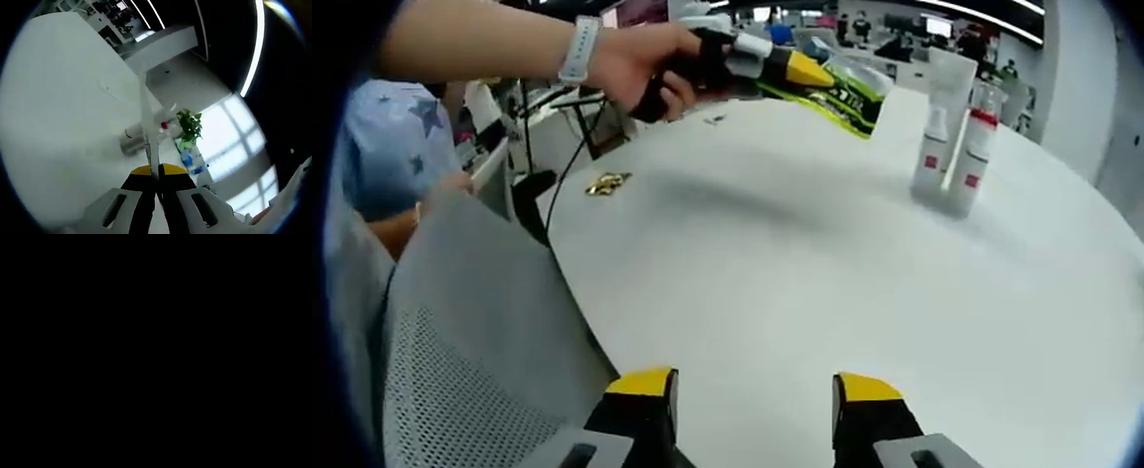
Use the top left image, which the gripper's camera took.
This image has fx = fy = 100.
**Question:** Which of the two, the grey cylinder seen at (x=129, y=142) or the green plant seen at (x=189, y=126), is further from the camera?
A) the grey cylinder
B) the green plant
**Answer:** B

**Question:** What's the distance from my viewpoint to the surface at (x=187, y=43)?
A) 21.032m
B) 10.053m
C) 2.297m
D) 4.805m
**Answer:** C

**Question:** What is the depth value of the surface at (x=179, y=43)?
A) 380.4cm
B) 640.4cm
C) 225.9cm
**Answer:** C

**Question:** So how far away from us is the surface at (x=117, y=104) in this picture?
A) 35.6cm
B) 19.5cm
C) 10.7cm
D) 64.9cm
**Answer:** A

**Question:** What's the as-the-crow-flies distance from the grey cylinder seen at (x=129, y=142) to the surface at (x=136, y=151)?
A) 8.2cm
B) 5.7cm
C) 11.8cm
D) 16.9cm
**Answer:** A

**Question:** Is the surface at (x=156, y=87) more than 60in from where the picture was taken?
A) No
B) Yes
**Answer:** B

